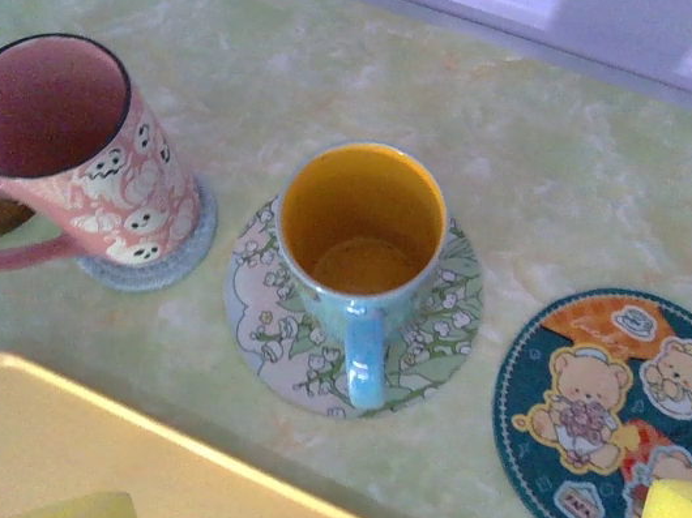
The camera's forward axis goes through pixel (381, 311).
Operator: Assuming camera axes x right, y down, z forward, what's the position vector of the pale blue cup with respect to the gripper fingertips, in m?
Robot: (-0.015, -0.104, 0.199)
